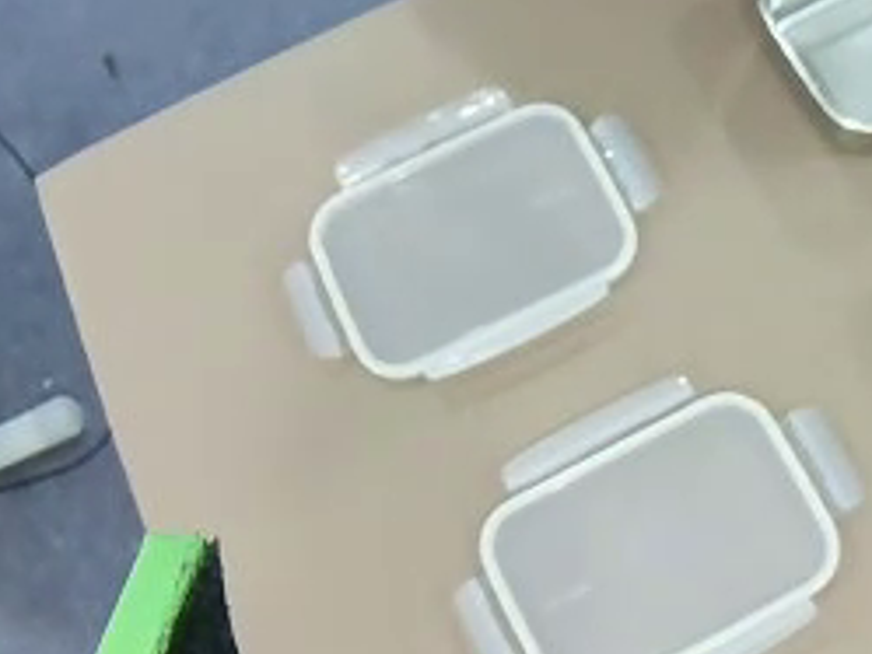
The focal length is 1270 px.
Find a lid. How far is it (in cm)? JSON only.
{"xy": [660, 550], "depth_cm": 70.9}
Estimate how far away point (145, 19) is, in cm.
190.3
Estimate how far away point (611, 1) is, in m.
0.84
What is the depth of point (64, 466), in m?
1.67
